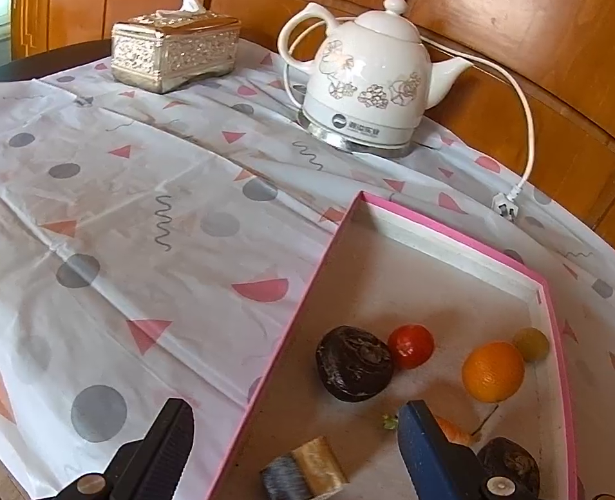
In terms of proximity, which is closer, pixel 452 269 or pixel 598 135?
pixel 452 269

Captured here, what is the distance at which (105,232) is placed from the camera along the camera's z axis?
26.1cm

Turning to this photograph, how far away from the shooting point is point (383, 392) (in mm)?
214

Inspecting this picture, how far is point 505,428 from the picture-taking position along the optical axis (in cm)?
21.2

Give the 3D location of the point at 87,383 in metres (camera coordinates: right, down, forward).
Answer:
(-0.115, 0.066, 0.174)

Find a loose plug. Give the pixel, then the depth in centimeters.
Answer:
(507, 204), 42.7 centimeters

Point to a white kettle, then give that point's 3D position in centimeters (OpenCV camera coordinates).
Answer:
(365,89), at (6.5, -18.0, 41.6)

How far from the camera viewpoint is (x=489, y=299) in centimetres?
30.7

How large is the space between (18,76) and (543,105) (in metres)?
0.79

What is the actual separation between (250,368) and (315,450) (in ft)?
0.23

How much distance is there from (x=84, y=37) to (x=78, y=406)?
112.8 cm

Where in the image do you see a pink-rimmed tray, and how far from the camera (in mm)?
(281, 345), 189 mm

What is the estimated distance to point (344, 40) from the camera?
0.41 m

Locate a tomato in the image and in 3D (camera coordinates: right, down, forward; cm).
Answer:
(411,345), at (5.9, 5.3, 21.5)

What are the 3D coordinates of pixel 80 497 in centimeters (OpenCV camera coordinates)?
(-4.6, 4.8, 5.8)

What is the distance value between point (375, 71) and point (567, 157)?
299 mm

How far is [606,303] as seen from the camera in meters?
0.36

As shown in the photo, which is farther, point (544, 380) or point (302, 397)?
point (544, 380)

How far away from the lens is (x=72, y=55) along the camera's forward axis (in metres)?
0.58

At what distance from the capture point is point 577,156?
0.45 m

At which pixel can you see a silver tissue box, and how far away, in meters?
[176,45], 0.464 meters

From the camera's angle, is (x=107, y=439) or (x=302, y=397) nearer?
(x=107, y=439)
